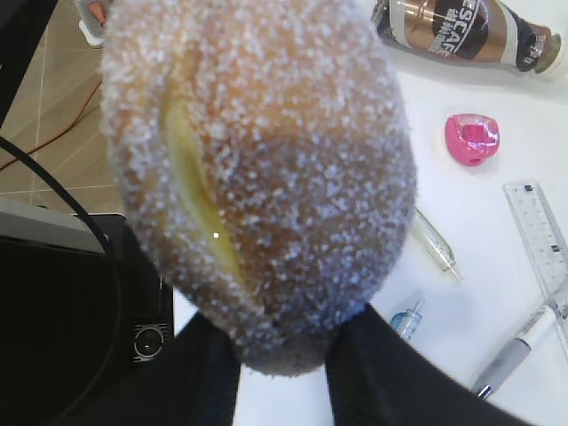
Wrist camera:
> Is pixel (60, 351) more than 1000 millimeters from where the picture was taken? Answer yes or no.
No.
> Tell me the distance between the camera and pixel (421, 124). Answer in millimetres.
359 millimeters.
> please estimate depth for pixel (398, 46)
Answer in millimetres.
390 millimeters.
> Please report the distance between the lens and pixel (145, 185). Answer in millimetres.
76 millimeters.
